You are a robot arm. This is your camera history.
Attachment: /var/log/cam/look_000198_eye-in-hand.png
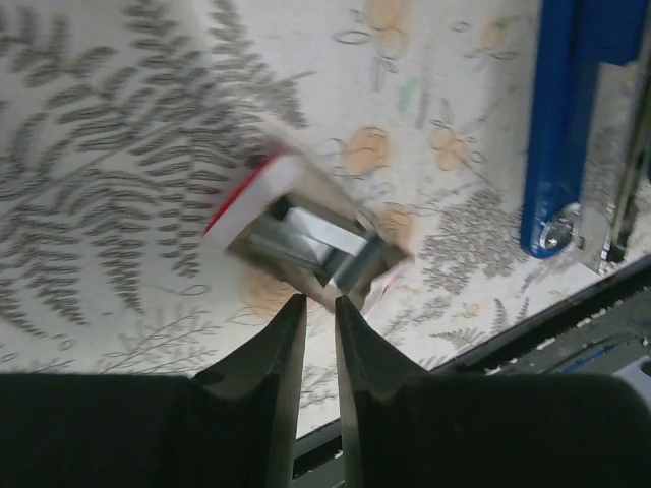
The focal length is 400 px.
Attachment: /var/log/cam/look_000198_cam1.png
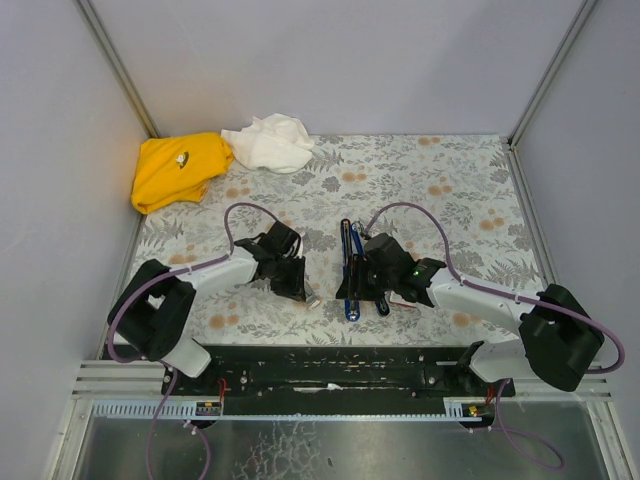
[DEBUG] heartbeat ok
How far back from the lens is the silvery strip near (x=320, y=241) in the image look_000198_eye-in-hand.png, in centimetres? About 14.2cm
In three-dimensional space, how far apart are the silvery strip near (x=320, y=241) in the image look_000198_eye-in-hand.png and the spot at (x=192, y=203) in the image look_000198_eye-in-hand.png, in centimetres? About 4.5cm
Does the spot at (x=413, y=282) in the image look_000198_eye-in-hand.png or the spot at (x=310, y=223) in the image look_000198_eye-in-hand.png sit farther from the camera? The spot at (x=413, y=282) in the image look_000198_eye-in-hand.png
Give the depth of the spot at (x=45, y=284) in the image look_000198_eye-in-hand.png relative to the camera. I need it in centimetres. About 12.0cm
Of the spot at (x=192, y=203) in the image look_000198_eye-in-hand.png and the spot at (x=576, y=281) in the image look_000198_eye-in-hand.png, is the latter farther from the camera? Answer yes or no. Yes
